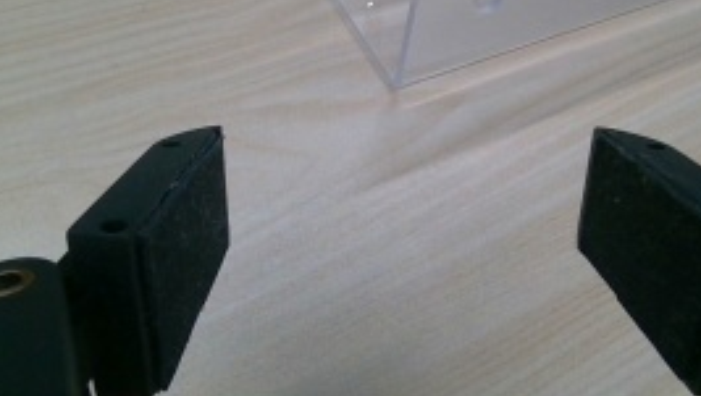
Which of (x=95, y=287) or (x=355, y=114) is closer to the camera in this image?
(x=95, y=287)

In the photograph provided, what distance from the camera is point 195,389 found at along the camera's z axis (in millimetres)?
145

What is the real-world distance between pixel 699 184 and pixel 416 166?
0.104 m

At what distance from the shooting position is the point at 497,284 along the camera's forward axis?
0.163 m

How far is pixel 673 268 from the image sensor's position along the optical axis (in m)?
0.081

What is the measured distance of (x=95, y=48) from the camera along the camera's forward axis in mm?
196

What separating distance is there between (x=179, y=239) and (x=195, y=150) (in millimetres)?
18

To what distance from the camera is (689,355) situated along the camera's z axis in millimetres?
79

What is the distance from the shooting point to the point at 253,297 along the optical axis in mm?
157

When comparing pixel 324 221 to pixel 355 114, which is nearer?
pixel 324 221

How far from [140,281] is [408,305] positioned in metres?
0.097

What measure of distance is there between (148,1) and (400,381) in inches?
6.30

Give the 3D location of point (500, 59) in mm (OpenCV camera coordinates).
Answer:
(55, -51, 206)

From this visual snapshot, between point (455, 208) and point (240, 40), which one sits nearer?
point (455, 208)

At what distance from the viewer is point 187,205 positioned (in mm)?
86

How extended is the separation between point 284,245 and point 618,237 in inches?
3.72

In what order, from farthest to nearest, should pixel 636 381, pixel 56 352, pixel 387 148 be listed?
pixel 387 148
pixel 636 381
pixel 56 352

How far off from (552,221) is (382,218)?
53 mm

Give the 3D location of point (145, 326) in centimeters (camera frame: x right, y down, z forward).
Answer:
(-2.6, 1.7, 7.5)

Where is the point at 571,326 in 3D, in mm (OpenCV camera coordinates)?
(62, 36, 159)

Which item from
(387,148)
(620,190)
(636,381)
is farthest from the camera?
(387,148)

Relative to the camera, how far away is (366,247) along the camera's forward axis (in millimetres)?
166

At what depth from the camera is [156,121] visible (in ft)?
0.599
